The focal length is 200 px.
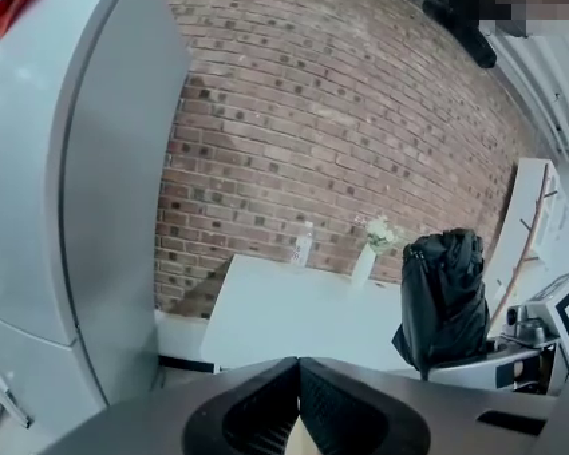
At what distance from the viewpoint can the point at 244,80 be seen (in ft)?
2.423

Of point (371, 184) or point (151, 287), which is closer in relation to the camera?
point (151, 287)

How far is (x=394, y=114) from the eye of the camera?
85.0 centimetres

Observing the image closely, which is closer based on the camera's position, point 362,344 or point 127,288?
point 362,344

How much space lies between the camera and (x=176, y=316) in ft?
2.869

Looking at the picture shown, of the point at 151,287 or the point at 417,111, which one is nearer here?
the point at 151,287

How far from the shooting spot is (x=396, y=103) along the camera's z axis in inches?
33.07

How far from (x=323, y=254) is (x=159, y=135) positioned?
81.0 centimetres

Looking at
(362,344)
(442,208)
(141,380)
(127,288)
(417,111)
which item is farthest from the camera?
(442,208)

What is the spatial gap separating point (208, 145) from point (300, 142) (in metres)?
0.367

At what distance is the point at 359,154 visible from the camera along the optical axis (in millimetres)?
867

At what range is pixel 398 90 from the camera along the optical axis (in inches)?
32.54

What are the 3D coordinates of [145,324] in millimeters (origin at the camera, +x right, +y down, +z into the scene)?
(-589, 382, 690)

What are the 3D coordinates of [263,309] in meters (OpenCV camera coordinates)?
(-0.059, 0.220, 0.511)

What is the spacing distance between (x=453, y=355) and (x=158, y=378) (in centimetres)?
123.3

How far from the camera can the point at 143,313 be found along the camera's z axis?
0.681 meters

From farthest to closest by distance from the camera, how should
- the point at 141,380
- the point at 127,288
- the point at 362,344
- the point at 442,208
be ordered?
the point at 442,208, the point at 141,380, the point at 127,288, the point at 362,344

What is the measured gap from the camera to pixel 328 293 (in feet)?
2.330

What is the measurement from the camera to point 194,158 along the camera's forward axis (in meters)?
0.773

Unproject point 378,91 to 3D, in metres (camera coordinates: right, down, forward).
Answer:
(0.416, -0.641, 0.817)

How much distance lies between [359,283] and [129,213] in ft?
2.902

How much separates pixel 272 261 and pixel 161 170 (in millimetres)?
581

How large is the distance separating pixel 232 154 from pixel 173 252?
0.483 m
